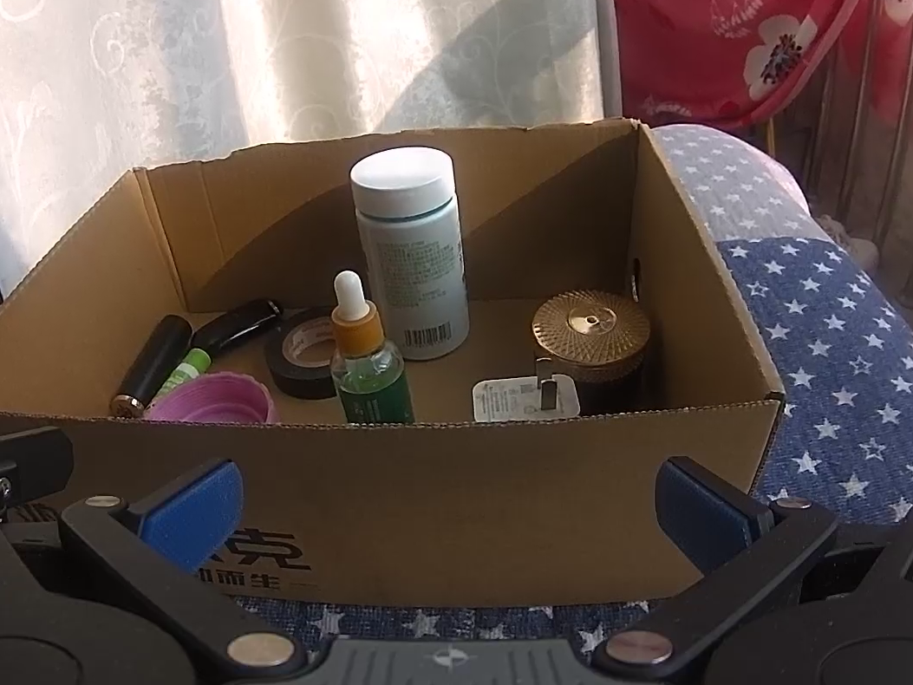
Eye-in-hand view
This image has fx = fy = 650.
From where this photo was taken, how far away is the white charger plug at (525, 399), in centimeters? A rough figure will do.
Approximately 26 cm.

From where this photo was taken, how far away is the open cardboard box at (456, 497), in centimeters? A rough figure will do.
Approximately 19 cm.

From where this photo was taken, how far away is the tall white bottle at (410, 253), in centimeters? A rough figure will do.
Approximately 32 cm.

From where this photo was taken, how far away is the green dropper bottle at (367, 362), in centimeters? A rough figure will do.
Approximately 27 cm.

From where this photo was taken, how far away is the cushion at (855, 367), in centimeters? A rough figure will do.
Approximately 31 cm.

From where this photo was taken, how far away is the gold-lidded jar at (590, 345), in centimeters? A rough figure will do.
Approximately 29 cm.

